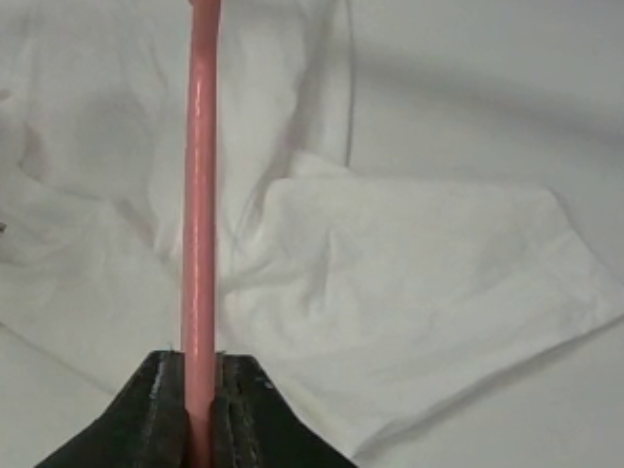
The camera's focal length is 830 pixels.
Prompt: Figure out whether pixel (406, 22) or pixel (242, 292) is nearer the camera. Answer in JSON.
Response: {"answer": "pixel (242, 292)"}

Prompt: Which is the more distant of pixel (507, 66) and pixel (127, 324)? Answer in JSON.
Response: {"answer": "pixel (507, 66)"}

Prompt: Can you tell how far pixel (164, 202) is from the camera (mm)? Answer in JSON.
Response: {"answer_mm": 478}

